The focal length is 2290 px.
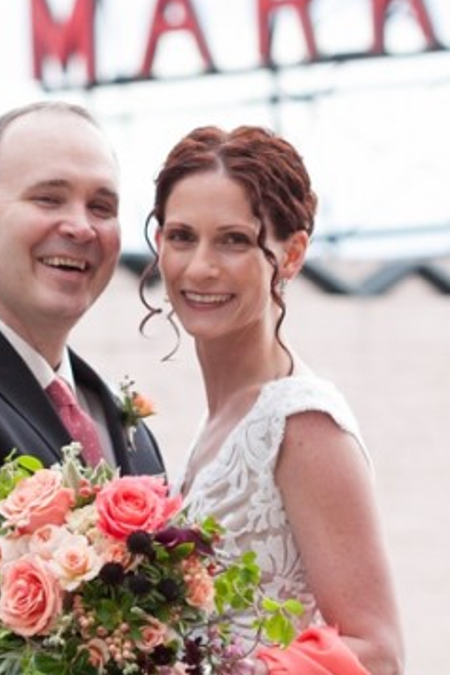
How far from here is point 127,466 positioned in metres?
4.86

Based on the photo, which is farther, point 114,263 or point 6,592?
point 114,263

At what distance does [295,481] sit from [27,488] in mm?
591

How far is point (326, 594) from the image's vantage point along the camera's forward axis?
4.32 metres

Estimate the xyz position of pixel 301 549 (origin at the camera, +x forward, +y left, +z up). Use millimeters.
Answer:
(4349, -145, -399)

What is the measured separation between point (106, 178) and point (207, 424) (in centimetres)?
54

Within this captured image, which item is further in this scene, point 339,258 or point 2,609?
point 339,258

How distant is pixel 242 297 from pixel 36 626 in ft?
2.82

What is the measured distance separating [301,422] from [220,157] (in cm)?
53

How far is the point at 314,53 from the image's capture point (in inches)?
671

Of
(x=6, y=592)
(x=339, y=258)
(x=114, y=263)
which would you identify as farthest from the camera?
(x=339, y=258)

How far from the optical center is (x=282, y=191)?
4427 millimetres

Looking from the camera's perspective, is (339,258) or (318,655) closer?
(318,655)

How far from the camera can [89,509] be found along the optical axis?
396 centimetres

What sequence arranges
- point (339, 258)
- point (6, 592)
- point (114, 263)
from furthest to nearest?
point (339, 258), point (114, 263), point (6, 592)

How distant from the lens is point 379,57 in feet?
55.8

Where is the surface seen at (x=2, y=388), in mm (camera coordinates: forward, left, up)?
(4486, 433, -99)

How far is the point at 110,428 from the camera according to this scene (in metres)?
4.89

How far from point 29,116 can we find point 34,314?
0.40m

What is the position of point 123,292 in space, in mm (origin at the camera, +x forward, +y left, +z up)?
(11634, 513, 230)

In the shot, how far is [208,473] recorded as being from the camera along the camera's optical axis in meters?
4.46

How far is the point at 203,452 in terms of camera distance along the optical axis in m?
4.58

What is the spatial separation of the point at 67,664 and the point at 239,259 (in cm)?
90
